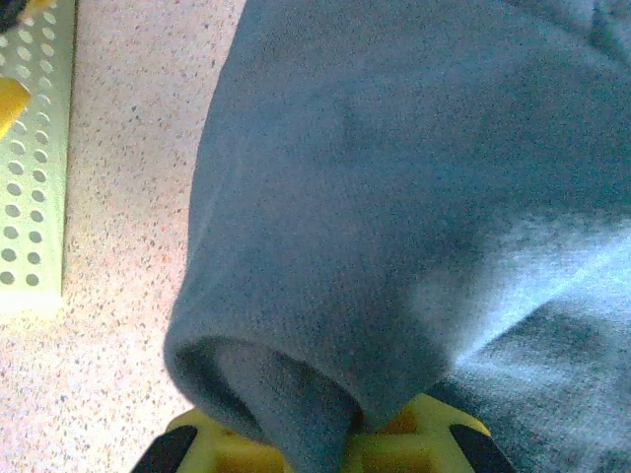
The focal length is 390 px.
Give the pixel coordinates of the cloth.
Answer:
[394, 197]

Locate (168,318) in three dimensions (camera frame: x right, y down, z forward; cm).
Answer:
(-8.9, 4.7, 23.1)

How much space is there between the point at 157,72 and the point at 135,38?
4.5 cm

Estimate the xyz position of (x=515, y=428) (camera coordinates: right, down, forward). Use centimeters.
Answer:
(6.5, 6.1, 12.5)

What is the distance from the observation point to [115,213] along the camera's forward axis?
0.874 feet

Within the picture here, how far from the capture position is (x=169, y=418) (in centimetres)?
21.8

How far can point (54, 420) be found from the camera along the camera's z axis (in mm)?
255

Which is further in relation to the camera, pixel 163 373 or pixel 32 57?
pixel 32 57

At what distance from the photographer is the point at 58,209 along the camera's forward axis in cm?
29.3

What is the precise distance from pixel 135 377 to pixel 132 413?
0.020 meters

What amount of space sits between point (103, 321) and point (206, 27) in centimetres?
21.0

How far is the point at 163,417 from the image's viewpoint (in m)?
0.220

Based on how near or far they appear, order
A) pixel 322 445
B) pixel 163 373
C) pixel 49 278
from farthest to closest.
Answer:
pixel 49 278 → pixel 163 373 → pixel 322 445

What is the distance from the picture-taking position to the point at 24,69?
0.328 m

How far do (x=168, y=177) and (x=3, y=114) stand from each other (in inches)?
3.62

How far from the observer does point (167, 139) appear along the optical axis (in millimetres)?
258

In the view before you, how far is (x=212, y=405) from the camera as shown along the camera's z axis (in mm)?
59

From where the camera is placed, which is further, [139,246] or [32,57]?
[32,57]
